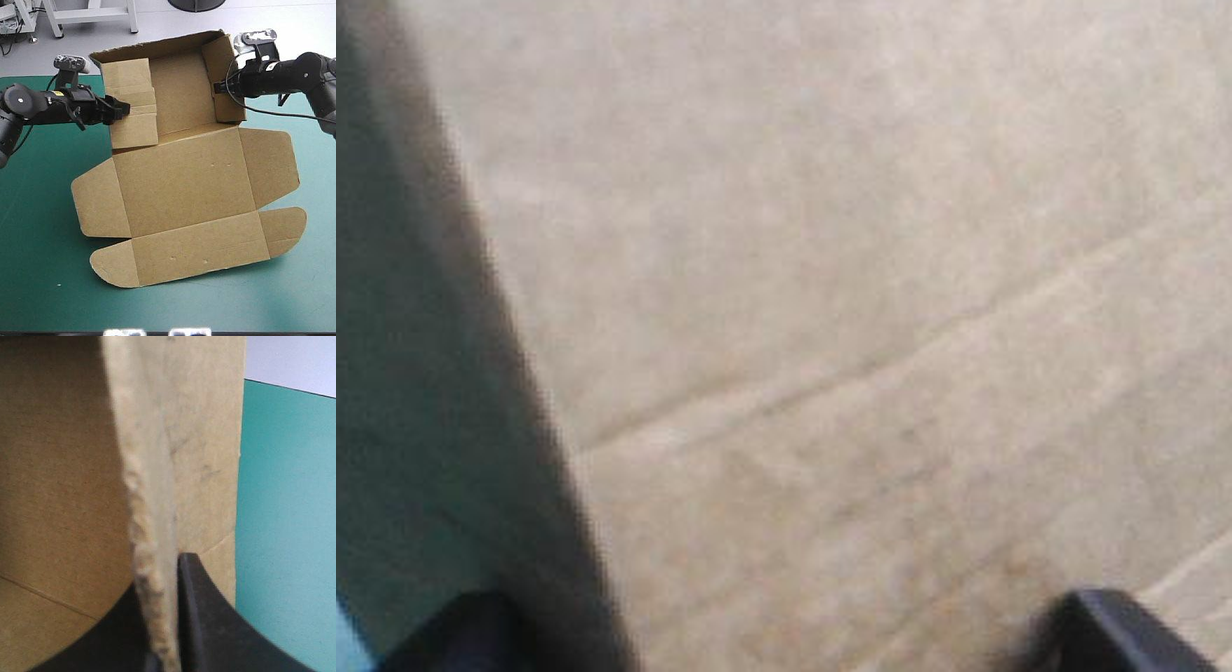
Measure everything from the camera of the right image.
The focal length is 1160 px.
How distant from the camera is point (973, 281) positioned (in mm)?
104

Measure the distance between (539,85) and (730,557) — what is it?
3.9cm

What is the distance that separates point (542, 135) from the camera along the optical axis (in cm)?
7.8

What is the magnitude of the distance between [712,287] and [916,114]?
0.024 metres

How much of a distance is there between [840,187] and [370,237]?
36 millimetres

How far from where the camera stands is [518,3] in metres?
0.076

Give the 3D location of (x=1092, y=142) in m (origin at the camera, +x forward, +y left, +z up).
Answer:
(0.110, -0.029, 0.018)

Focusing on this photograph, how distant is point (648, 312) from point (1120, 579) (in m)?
0.066

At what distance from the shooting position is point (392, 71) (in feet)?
0.240

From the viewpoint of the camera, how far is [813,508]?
9.7 cm

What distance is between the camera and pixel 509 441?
8.8 cm

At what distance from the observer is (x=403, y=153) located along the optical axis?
2.99 inches

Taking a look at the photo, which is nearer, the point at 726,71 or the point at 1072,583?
the point at 726,71

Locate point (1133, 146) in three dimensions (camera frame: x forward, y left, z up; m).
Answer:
(0.114, -0.034, 0.018)

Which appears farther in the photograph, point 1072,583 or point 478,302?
point 1072,583

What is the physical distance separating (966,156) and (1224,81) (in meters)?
0.037

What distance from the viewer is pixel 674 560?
0.090 meters

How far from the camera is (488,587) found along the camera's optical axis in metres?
0.113

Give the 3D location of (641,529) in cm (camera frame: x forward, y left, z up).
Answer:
(8.8, 1.1, -1.5)

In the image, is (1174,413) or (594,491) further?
(1174,413)

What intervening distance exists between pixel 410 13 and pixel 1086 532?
0.082 metres
